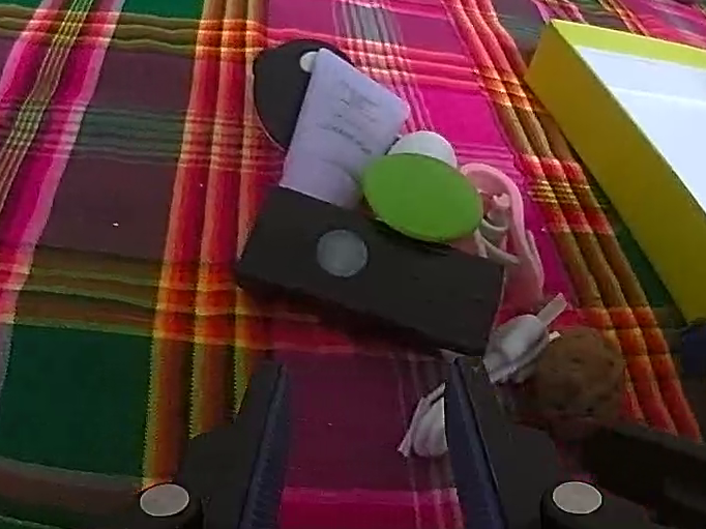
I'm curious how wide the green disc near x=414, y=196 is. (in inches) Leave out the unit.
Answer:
1.3
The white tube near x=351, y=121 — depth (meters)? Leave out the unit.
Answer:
0.195
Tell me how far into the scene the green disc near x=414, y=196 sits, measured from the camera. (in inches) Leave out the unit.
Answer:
6.7
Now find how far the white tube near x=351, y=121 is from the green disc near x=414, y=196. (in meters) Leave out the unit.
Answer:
0.039
